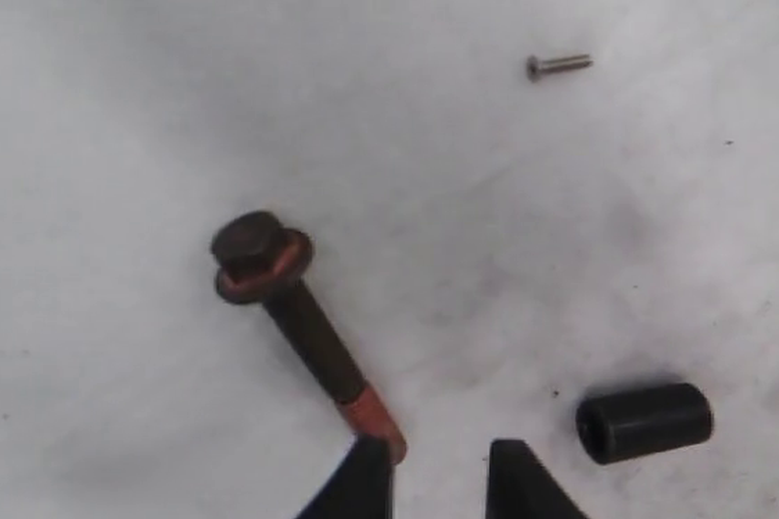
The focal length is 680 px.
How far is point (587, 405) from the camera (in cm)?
19.1
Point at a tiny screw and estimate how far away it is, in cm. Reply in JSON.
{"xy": [559, 65], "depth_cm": 14.6}
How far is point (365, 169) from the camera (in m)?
0.14
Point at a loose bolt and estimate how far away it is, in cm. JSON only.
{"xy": [302, 335], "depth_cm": 14.3}
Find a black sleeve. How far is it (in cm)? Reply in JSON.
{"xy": [645, 421], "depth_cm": 18.5}
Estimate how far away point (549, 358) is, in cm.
18.4
